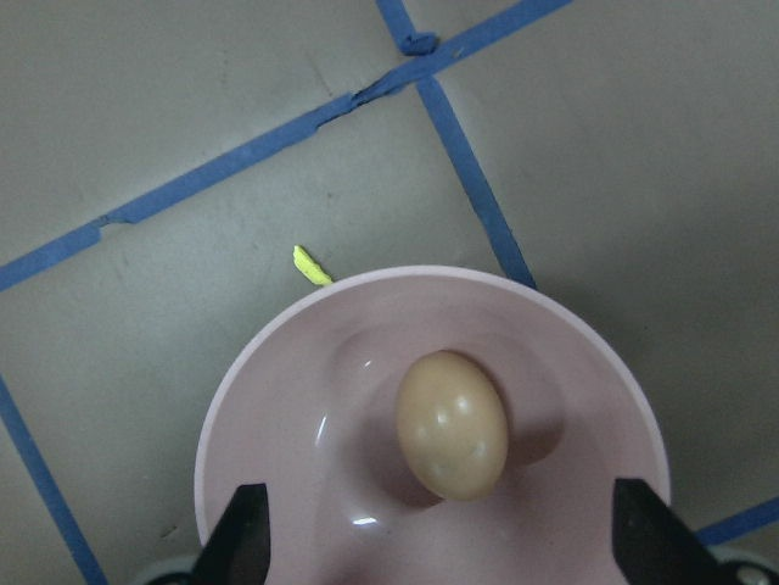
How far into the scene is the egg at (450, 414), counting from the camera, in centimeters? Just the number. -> 20.3
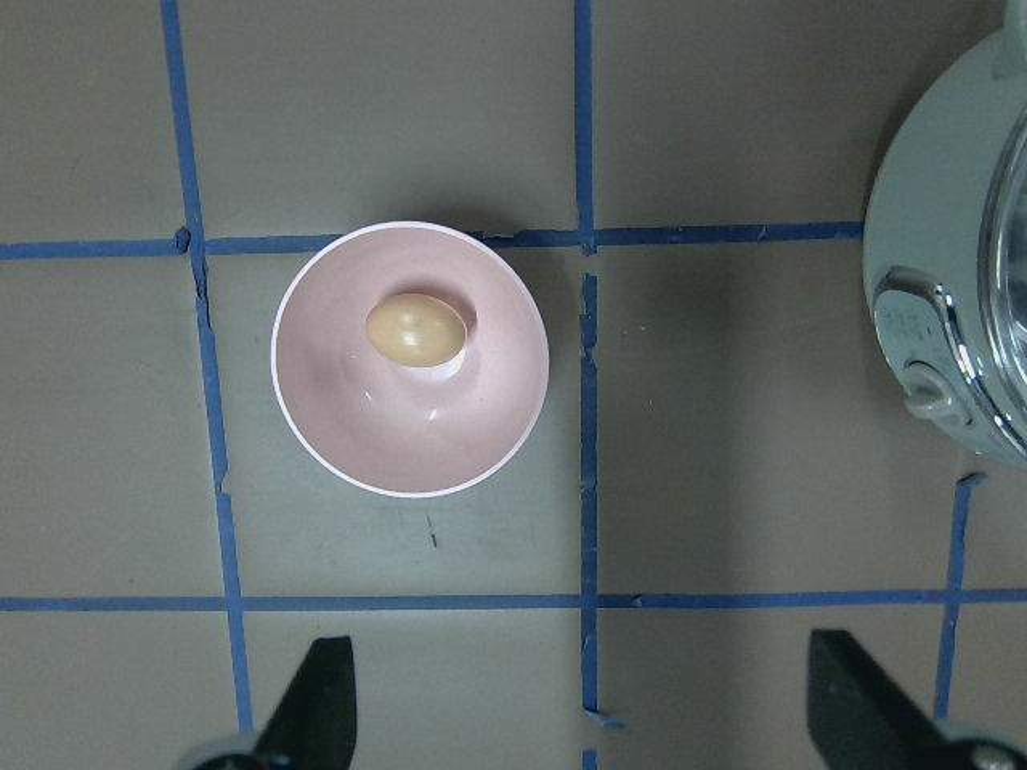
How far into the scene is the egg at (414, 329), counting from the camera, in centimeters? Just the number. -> 41.9
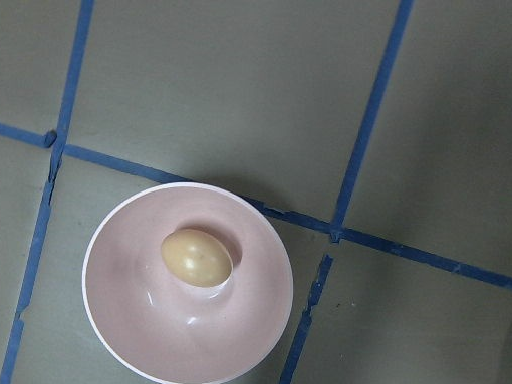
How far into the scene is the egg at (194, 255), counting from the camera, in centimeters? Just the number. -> 33.8
